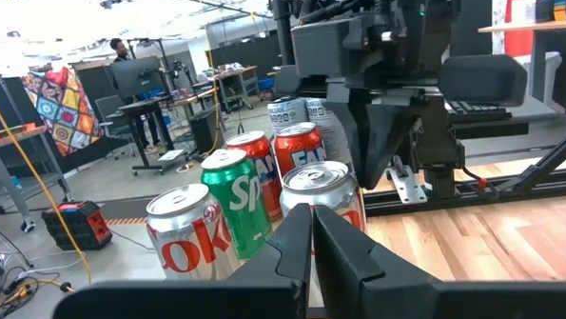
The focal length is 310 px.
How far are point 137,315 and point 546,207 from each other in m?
0.724

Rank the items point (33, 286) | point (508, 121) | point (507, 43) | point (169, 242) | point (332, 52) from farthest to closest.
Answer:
point (507, 43) > point (33, 286) > point (508, 121) > point (169, 242) > point (332, 52)

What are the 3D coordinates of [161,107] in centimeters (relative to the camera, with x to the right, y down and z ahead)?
(-161.5, -69.3, 408.4)

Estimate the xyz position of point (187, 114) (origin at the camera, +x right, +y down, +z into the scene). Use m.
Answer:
(-1.376, -0.646, 4.460)

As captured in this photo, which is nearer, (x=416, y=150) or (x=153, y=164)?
(x=416, y=150)

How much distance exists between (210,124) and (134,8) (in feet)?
7.917

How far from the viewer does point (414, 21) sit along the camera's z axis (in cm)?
21.3

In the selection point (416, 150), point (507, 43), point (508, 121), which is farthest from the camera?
point (507, 43)

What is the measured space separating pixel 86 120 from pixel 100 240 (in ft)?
11.981

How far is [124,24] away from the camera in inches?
195.59

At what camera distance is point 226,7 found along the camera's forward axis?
16.959 ft

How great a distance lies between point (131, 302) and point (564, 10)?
298.0 centimetres

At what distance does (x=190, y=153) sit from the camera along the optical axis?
4.395 meters

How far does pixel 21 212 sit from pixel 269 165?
406.8 centimetres

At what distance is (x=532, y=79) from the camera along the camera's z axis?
2.761 meters

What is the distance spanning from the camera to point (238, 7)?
527.0 cm

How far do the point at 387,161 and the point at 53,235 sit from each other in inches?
127.10

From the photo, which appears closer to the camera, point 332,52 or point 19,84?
point 332,52

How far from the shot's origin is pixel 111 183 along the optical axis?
4.116 m

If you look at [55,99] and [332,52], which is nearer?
[332,52]

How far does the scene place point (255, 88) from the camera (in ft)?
19.397

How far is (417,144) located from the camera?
22.95 inches

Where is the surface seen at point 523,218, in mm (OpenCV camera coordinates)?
(430, 105, 542)
